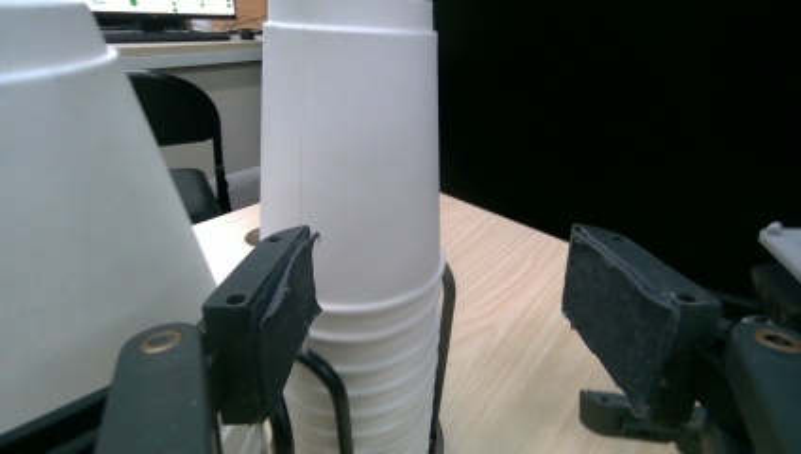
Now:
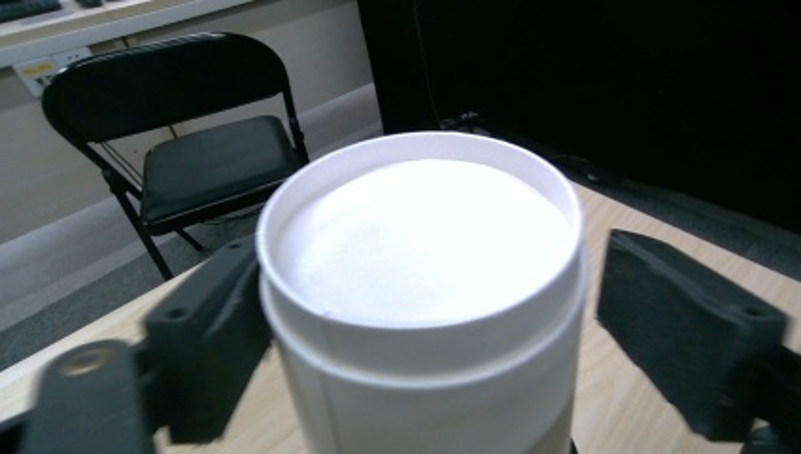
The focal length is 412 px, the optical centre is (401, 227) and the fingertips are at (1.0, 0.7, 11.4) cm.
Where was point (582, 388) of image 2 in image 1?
[471, 331]
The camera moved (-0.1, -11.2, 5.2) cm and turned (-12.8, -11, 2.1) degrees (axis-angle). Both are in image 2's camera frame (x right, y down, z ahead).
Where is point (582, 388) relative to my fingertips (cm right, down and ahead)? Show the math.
Same point in image 1: (471, 331)
Lens distortion: small
With the camera's turn undone = (471, 331) rotated by (12.8, 11, -2.1) degrees = (555, 235)
Parallax in y = 235 - 388 = -153 px
Pixels from centre = 235 - 227 = 8 px
Depth = (focal length * move down - pixels from centre * move ahead) / parallax = (412 * (-11.2) - 8 * 5.2) / (-153) = (-4614.4 - 41.6) / (-153) = -4656 / (-153) = 30.4 cm
Right of the camera ≈ 13.5 cm
Down from the camera ≈ 12.0 cm
Offset = (right, down, depth) - fingertips = (13.5, 12.0, 30.4) - (1.0, 0.7, 11.4) = (12.5, 11.3, 19.0) cm
Between the fingers? no
